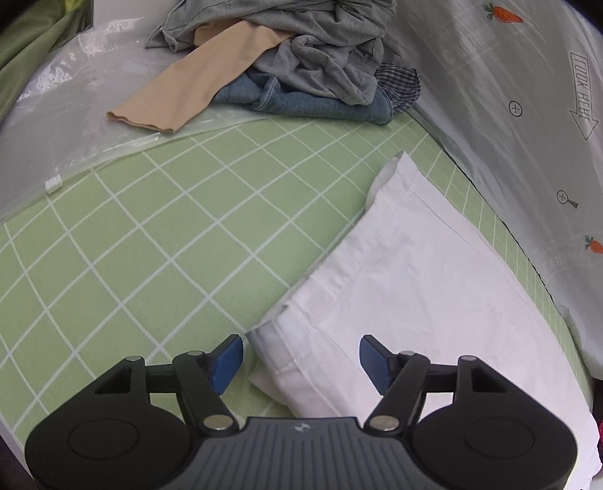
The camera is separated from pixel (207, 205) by 0.200 m.
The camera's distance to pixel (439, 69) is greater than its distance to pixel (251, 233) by 0.152 m.
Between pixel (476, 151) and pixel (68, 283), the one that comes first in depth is pixel (68, 283).
